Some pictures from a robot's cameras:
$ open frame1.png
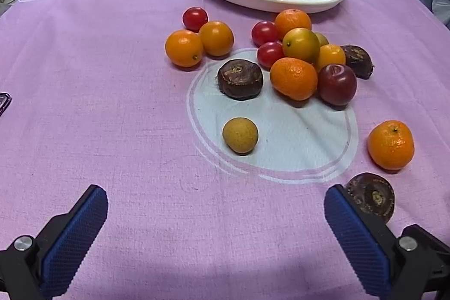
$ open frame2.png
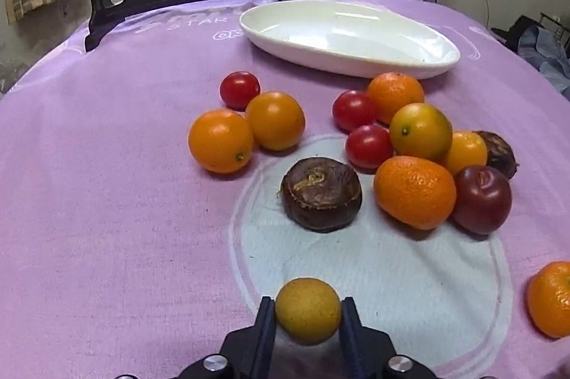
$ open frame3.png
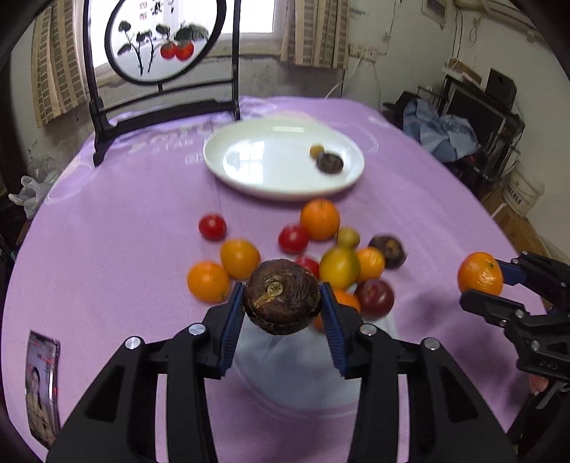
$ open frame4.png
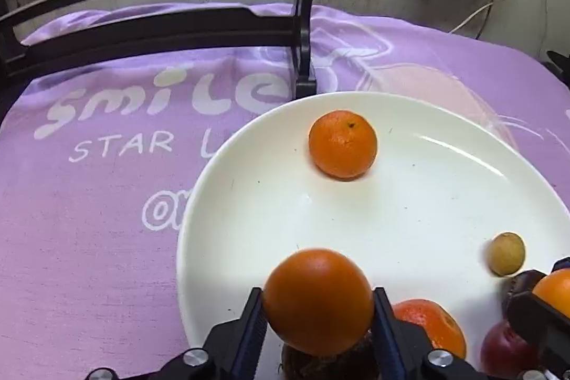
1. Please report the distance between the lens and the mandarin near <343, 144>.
around 18.9 cm
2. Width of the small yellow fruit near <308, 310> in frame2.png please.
around 2.5 cm
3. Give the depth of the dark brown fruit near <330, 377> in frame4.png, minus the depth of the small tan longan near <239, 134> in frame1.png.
-7.3 cm
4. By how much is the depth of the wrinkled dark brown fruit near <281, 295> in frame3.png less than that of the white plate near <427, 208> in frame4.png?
9.8 cm
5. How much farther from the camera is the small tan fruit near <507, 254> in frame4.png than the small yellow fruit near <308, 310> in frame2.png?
6.1 cm
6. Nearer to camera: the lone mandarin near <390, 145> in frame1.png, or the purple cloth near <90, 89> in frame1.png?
the lone mandarin
